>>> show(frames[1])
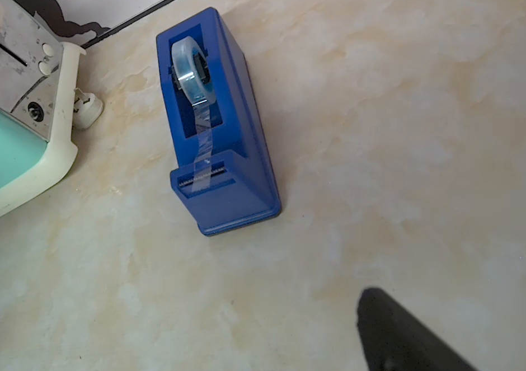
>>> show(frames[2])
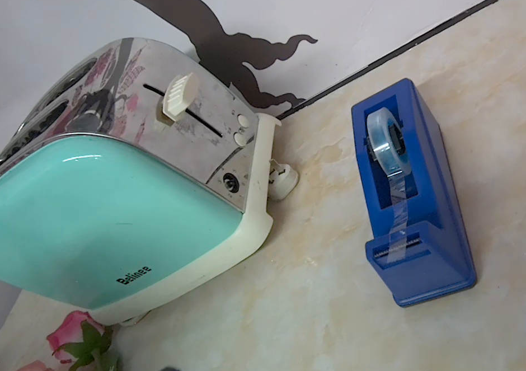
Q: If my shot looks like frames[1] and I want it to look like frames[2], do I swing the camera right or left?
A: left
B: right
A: A: left
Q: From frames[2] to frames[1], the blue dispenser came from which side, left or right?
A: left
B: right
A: B: right
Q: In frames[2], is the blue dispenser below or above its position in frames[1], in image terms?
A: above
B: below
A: B: below
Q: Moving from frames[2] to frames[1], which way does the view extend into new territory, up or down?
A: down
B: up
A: A: down
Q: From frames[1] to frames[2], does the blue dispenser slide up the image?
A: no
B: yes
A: A: no
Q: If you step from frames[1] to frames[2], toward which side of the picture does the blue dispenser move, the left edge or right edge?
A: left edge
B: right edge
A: B: right edge
